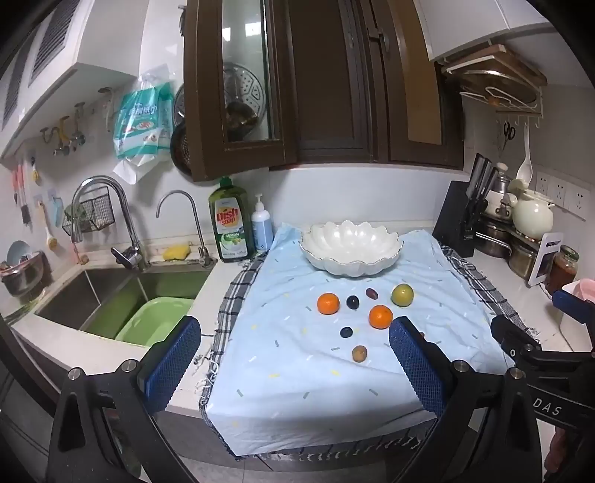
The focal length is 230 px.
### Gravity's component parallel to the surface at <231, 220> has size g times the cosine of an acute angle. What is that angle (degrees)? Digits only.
0

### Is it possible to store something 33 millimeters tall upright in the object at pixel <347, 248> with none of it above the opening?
Yes.

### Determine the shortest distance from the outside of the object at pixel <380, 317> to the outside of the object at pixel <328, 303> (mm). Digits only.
67

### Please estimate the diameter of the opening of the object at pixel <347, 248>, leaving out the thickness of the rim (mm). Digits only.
267

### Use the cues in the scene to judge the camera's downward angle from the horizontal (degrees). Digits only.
23

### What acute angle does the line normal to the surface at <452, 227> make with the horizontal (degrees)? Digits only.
2

